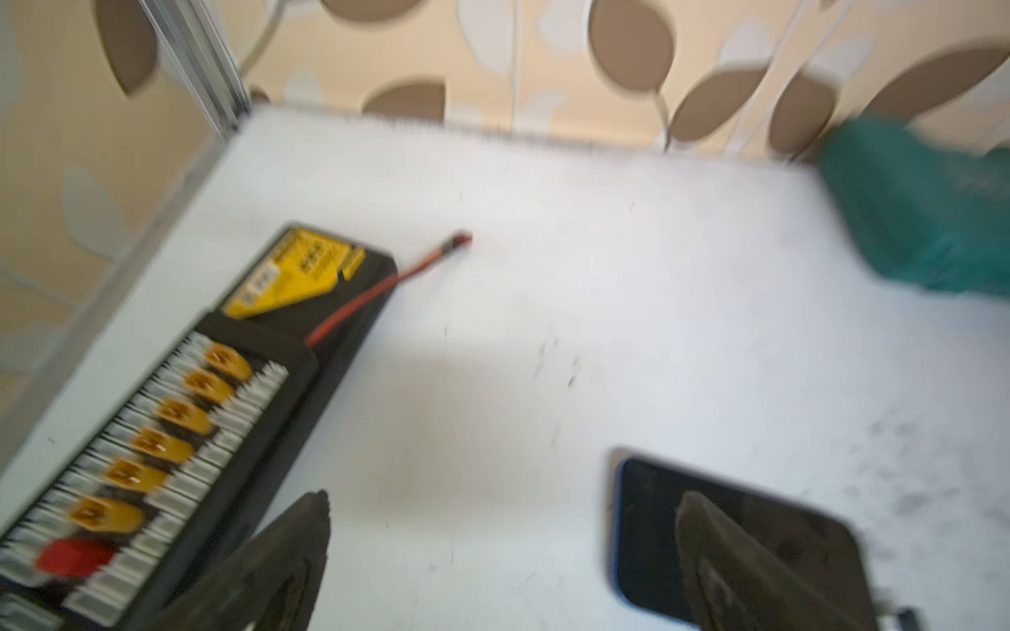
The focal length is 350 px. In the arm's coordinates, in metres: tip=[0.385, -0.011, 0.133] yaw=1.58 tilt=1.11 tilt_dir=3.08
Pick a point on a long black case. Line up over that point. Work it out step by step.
Long black case: pixel (181, 414)
Spot straight below the gripper: (476, 552)
Offset right in the image ≈ -0.145 m
Offset up in the image ≈ 0.047 m
Image right, in the arm's axes = (cos(yaw), sin(yaw)) = (cos(1.58), sin(1.58)) = (-0.009, 1.000)
Image up, in the arm's axes = (-sin(yaw), cos(yaw)) = (-1.000, -0.009)
Move = offset right × image right + offset up × image up = -0.145 × (-0.009, 1.000) + 0.047 × (-1.000, -0.009) = (-0.046, -0.145) m
New position = tip + move = (0.385, -0.011) + (-0.046, -0.145) = (0.339, -0.156) m
Length of the move = √((-0.046)² + (-0.145)²) = 0.152 m
Lined up before the move (within 0.02 m)? 0.152 ≥ 0.02, so no
